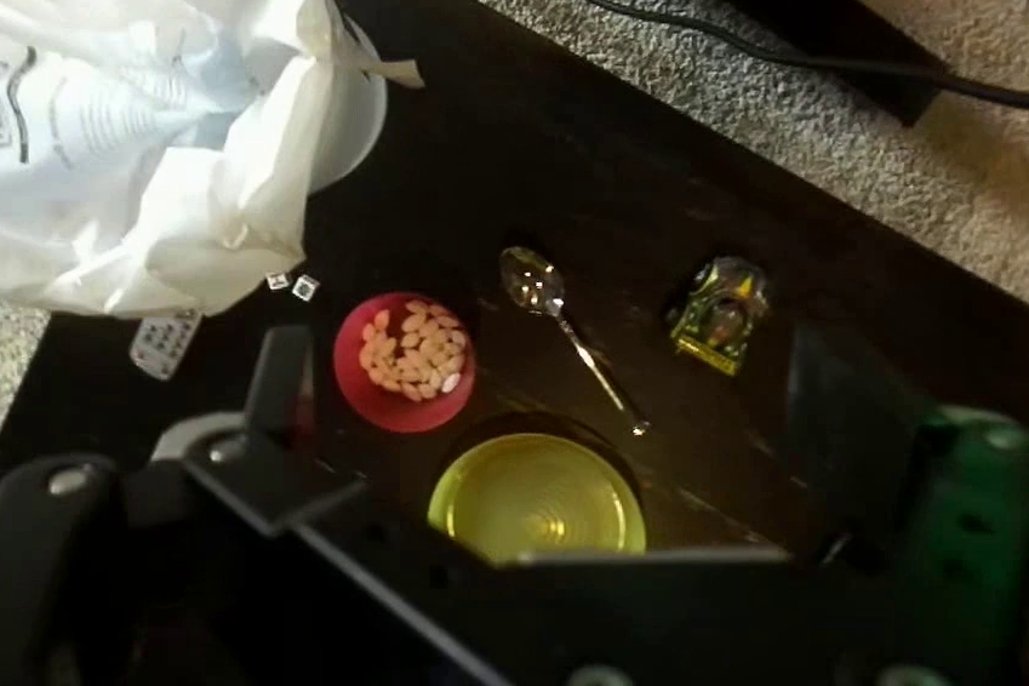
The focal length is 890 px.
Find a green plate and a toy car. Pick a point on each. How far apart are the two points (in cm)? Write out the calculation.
Green plate: pixel (537, 493), depth ≈ 78.4 cm
Toy car: pixel (721, 315), depth ≈ 70.6 cm
Offset across the image ≈ 21.0 cm
Depth offset = 78.4 - 70.6 = 7.8 cm
Total distance = √(offset across the image² + depth offset²) = √(21.0² + 7.8²) = 22.4 cm
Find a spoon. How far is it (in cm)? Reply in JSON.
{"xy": [573, 336], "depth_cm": 75.3}
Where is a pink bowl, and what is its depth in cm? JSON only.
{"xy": [406, 361], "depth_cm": 79.4}
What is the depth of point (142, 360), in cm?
86.9
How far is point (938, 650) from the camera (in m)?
0.073
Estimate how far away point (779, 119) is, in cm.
109.4
